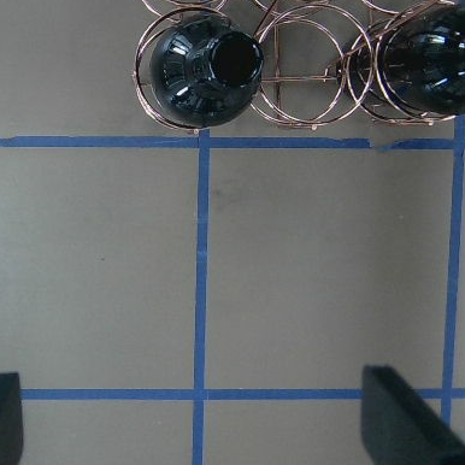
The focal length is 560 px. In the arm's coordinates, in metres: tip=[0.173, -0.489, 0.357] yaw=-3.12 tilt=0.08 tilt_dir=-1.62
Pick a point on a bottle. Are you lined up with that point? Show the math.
Bottle: pixel (206, 64)
Going straight down, the gripper lands at: (158, 235)
Offset right in the image: about 0.018 m
Offset up in the image: about 0.111 m
Image right, in the arm's axes = (cos(yaw), sin(yaw)) = (cos(-3.12), sin(-3.12)) = (-1.000, -0.022)
Image up, in the arm's axes = (-sin(yaw), cos(yaw)) = (0.022, -1.000)
Move = offset right * image right + offset up * image up = 0.018 * (-1.000, -0.022) + 0.111 * (0.022, -1.000) = (-0.016, -0.111) m
Target = tip + move = (0.173, -0.489) + (-0.016, -0.111) = (0.157, -0.600) m
Length of the move = sqrt((-0.016)^2 + (-0.111)^2) = 0.112 m
Lined up (within 0.02 m)? 0.112 >= 0.02, so no
